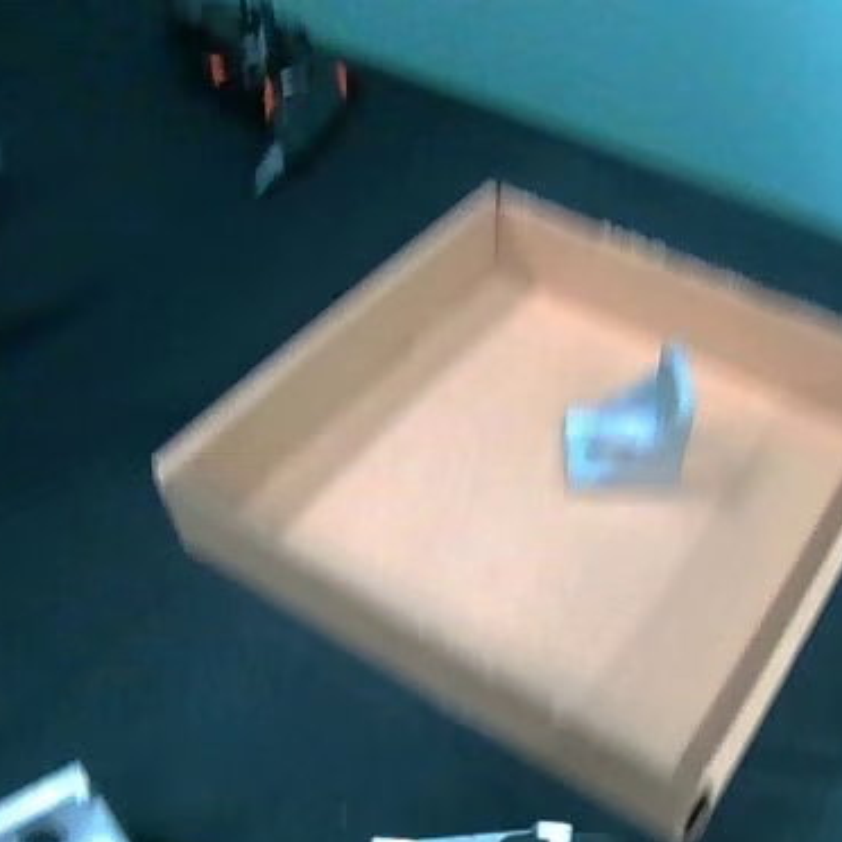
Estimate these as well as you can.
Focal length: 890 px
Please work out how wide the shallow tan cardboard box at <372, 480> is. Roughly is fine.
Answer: around 0.20 m
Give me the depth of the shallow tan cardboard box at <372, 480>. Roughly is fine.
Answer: around 0.34 m
